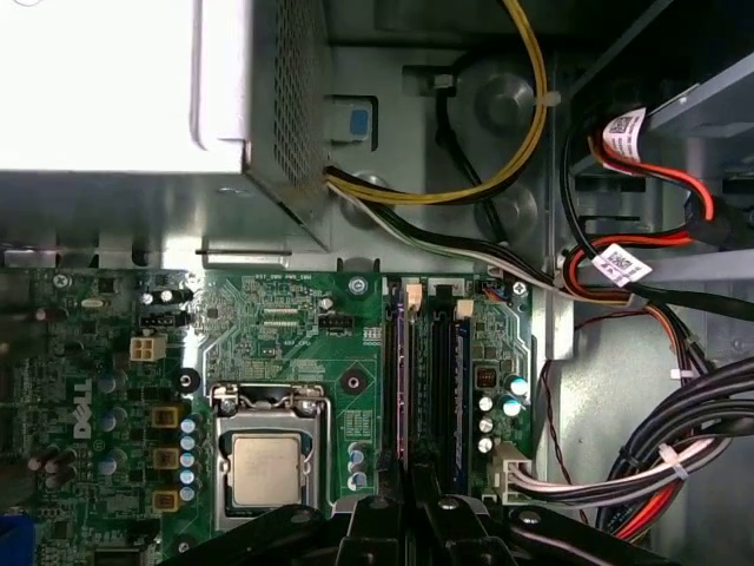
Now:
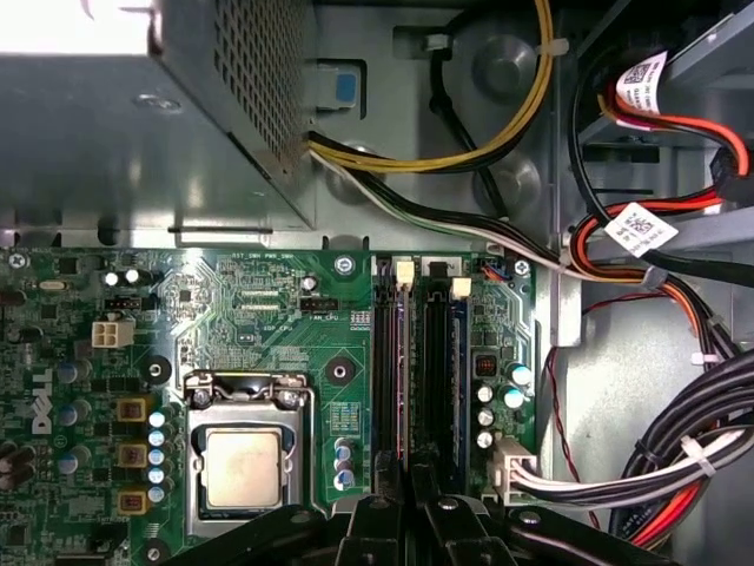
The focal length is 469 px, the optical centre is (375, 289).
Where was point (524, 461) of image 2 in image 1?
[521, 465]
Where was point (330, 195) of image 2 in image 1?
[344, 219]
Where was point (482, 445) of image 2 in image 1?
[483, 449]
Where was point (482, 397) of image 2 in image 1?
[483, 407]
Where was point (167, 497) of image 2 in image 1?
[196, 496]
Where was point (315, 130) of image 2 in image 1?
[333, 165]
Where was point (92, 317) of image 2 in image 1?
[128, 332]
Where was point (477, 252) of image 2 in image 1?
[479, 274]
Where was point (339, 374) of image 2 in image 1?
[353, 385]
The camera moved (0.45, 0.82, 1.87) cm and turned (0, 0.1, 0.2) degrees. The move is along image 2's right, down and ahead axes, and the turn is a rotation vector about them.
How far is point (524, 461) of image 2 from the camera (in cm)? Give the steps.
Match in image 1: (521, 465)
Lens distortion: small
With the camera's turn undone = (521, 465) rotated by (0, -0.1, -0.2) degrees = (521, 464)
Disparity in x = 521 - 524 = -3 px, too small to triangulate
Depth by eye ≈ 16.9 cm
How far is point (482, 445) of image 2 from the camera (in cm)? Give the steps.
Match in image 1: (483, 449)
Lens distortion: small
With the camera's turn undone = (483, 449) rotated by (0, -0.1, -0.2) degrees = (483, 449)
Disparity in y = 449 - 445 = 4 px, too small to triangulate
Depth by eye ≈ 17.9 cm
